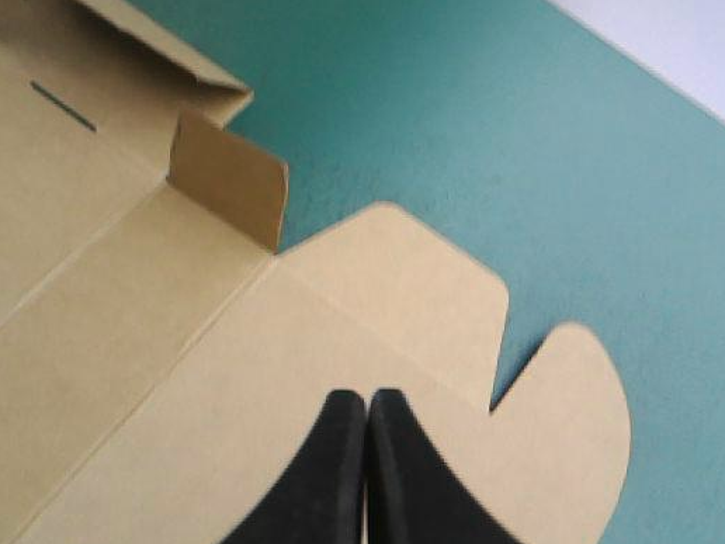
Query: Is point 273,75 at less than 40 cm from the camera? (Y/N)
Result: N
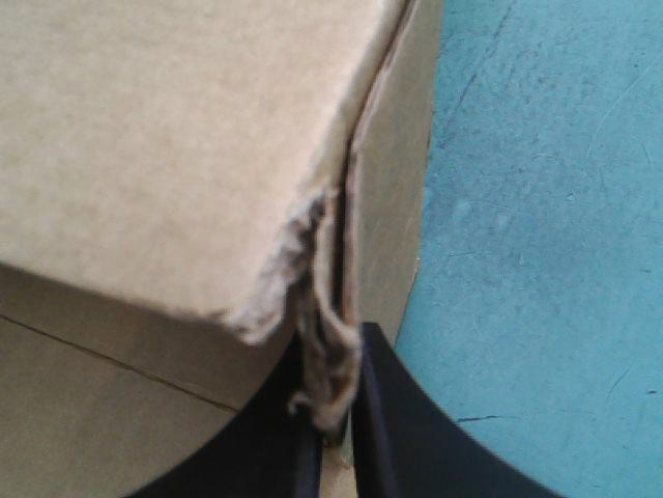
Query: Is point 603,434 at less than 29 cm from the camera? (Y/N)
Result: Y
